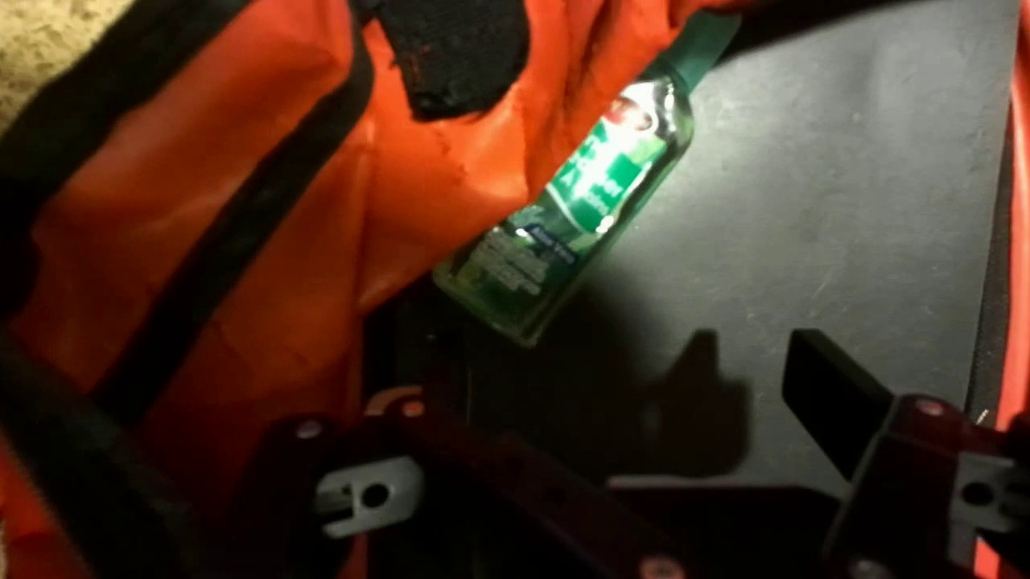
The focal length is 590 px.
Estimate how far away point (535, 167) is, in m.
0.152
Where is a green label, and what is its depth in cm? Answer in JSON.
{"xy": [602, 171], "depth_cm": 16.4}
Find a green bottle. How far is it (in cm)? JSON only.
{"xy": [512, 276], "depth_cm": 16.8}
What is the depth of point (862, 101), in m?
0.196
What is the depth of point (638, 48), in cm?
12.5
